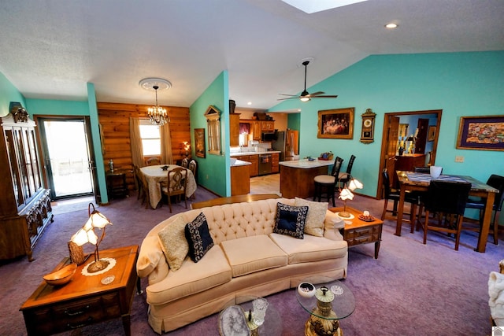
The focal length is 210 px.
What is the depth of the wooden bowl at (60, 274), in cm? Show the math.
Edges: (44, 281), (77, 265)
True span ≈ 28.8 cm
Span in pixels = sqrt((77 - 44)^2 + (281 - 265)^2) = 37 px
Distance = focal length * true span / span in pixels = 210 * 28.8 / 37 = 163.5 cm
